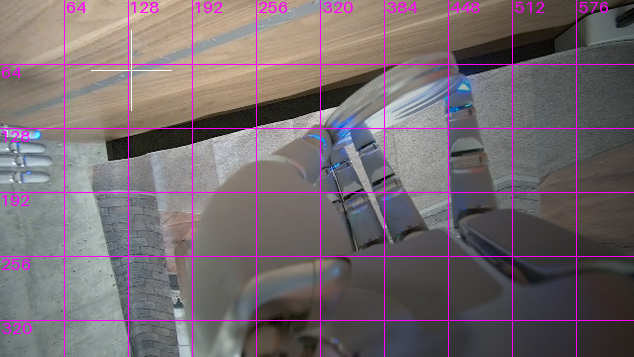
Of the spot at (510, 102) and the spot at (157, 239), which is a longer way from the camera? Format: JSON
{"answer": "spot at (157, 239)"}
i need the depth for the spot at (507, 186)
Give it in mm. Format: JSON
{"answer_mm": 399}
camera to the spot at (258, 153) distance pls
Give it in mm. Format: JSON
{"answer_mm": 549}
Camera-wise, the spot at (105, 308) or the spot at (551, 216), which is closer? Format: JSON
{"answer": "spot at (551, 216)"}
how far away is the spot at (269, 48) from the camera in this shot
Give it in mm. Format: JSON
{"answer_mm": 347}
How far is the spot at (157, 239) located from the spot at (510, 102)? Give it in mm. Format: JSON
{"answer_mm": 927}
